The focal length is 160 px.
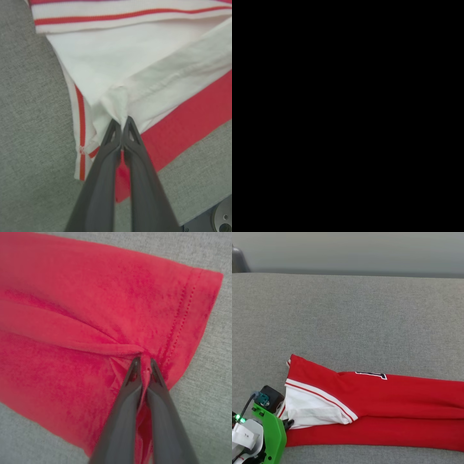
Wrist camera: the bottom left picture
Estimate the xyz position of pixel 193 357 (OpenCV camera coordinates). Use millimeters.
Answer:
(51, 6, 98)

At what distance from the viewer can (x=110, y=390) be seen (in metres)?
0.111

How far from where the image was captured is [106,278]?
113 millimetres

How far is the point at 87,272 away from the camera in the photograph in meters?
0.118

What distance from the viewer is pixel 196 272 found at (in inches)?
3.59

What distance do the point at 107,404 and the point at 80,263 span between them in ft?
0.339

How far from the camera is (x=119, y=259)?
10.9 cm

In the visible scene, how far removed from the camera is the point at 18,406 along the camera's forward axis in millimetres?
135

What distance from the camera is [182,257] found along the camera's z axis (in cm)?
10.7

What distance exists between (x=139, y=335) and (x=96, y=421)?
0.067m

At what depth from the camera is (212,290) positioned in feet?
0.290

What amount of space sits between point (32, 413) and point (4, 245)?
0.479ft

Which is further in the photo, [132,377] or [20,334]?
[20,334]

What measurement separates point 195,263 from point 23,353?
14.9cm

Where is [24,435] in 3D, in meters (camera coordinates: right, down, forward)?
(-0.075, 0.071, 0.138)

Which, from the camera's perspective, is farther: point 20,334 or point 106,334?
point 20,334

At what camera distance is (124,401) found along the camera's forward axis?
7.0cm

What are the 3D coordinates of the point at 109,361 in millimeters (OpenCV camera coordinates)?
(-4, 9, 110)

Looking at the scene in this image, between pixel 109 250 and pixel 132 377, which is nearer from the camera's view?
pixel 132 377

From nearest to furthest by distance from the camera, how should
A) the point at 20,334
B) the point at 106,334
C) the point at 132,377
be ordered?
the point at 132,377 → the point at 106,334 → the point at 20,334

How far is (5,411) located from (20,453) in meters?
0.037

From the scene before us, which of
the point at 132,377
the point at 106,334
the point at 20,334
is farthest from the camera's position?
the point at 20,334
